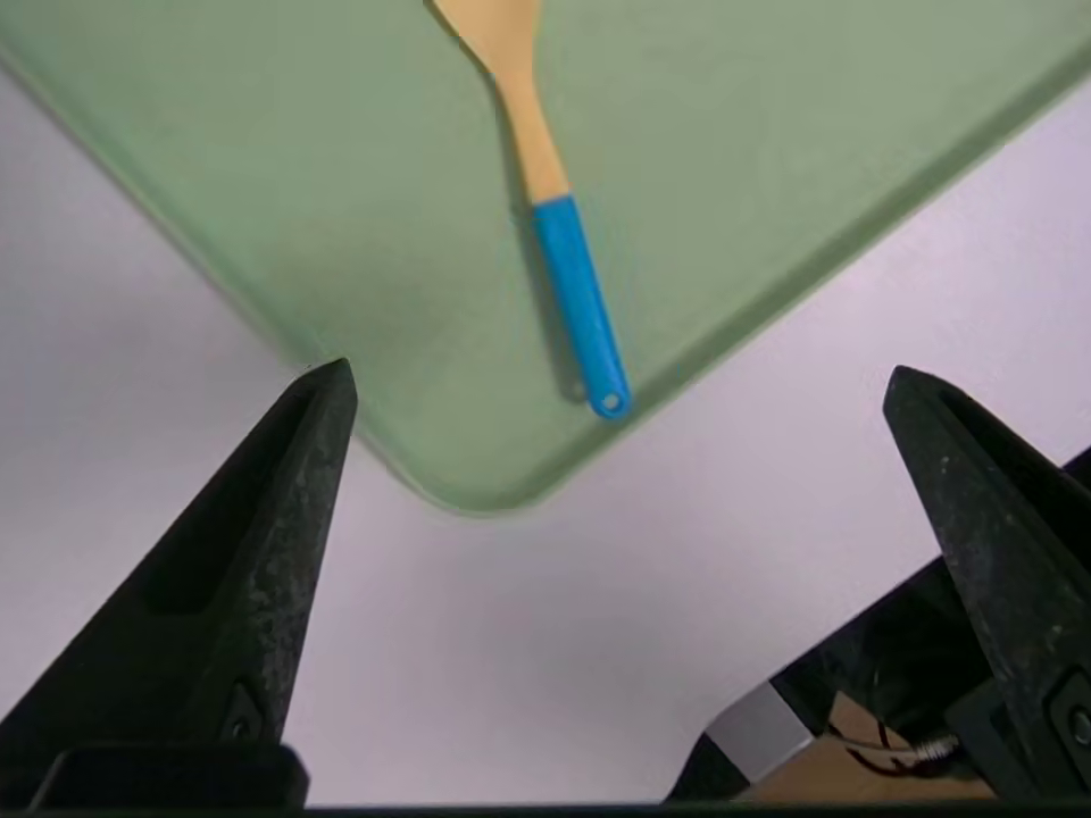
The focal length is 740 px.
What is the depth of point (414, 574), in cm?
28.5
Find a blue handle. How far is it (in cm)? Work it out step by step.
Position in the image: (555, 214)
Endpoints: (550, 200), (615, 419)
Apparent size = sqrt((615 - 550)^2 + (419 - 200)^2) = 228 px
Physical size: about 7.6 cm
Distance from the camera = focal length * physical size / apparent size = 740 * 7.6 / 228 = 24.7 cm
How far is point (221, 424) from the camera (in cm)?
25.7
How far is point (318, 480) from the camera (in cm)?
10.6
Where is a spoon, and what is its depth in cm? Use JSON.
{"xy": [484, 32], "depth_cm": 22.5}
